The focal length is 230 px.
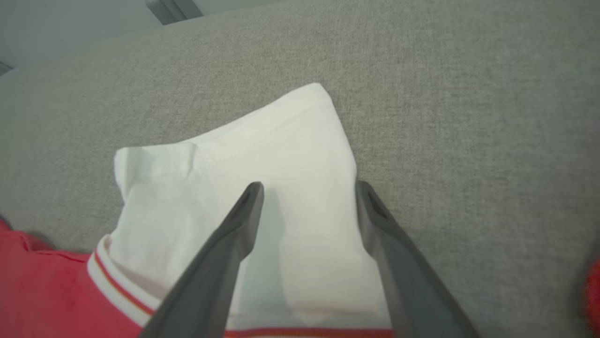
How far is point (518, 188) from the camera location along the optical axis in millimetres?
83

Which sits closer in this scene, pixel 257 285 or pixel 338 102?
pixel 257 285

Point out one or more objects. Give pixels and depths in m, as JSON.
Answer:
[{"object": "white sleeve", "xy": [262, 141], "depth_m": 0.117}]

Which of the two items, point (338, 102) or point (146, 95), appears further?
point (146, 95)

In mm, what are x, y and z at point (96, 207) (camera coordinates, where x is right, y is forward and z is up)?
(-121, 132, -23)

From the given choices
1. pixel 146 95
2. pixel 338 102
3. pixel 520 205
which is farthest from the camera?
pixel 146 95

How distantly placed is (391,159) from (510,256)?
2.11 inches

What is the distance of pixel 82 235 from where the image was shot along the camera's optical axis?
129mm

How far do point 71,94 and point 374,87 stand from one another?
25.2cm

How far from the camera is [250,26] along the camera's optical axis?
0.157 m

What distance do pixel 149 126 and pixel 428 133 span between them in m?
0.157

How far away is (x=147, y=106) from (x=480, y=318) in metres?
0.201

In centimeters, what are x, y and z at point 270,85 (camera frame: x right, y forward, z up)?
(-1.7, 13.0, 4.7)

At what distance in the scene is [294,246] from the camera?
0.095 meters

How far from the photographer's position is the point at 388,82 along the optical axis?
0.369ft

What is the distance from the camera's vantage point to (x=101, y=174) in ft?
0.462

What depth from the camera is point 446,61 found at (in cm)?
10.8

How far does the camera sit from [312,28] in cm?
13.7
